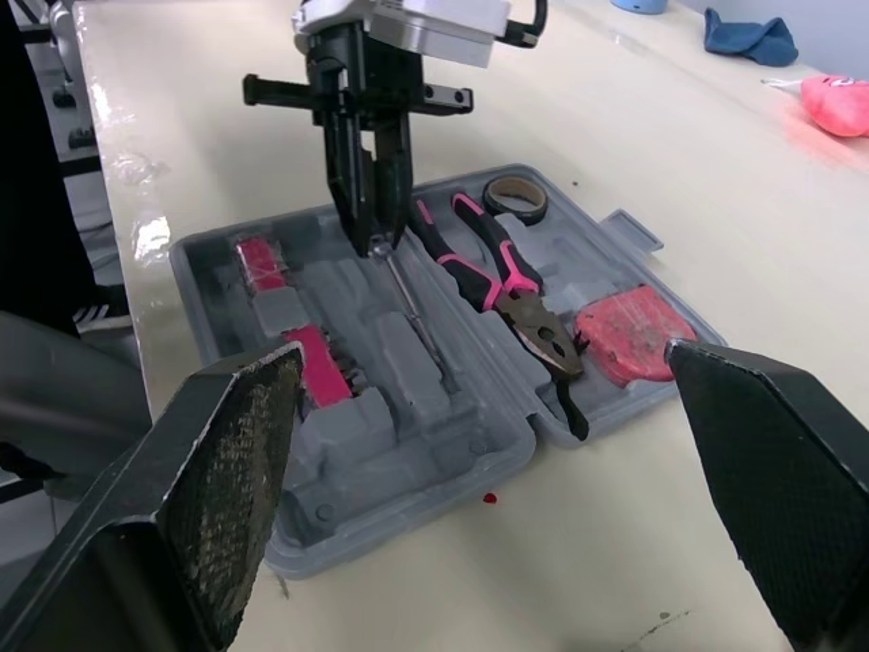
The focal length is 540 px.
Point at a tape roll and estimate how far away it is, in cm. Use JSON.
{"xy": [503, 189], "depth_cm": 36.0}
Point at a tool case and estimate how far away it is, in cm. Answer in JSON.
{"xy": [384, 458], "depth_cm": 23.0}
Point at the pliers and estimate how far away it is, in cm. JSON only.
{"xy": [513, 295], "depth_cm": 29.5}
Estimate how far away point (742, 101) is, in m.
0.558
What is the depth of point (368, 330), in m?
0.277
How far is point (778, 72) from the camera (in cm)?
61.2
